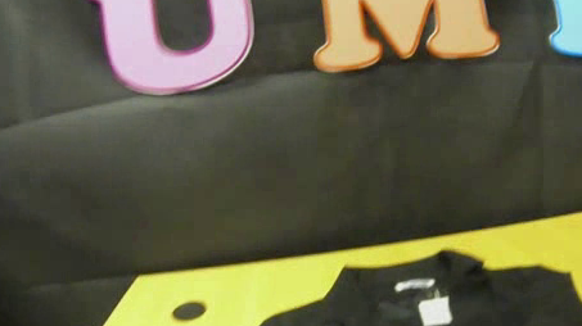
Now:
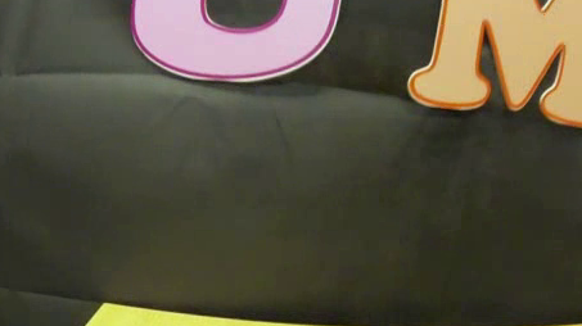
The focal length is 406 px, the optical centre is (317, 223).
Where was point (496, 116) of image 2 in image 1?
[396, 65]
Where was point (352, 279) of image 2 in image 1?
[321, 214]
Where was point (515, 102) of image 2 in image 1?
[405, 51]
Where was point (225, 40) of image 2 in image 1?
[182, 61]
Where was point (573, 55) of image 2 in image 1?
[446, 3]
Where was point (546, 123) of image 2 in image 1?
[441, 61]
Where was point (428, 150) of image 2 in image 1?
[351, 104]
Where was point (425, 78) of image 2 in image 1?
[327, 52]
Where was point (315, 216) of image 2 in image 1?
[278, 171]
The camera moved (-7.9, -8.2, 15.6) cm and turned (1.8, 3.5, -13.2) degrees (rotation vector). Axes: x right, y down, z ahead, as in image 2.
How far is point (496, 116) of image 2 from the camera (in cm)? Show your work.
Match in image 1: (396, 65)
Lens distortion: too large to triangulate
Estimated depth ~ 46.2 cm
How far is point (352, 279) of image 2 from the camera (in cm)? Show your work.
Match in image 1: (321, 214)
Lens distortion: too large to triangulate
Estimated depth ~ 52.2 cm
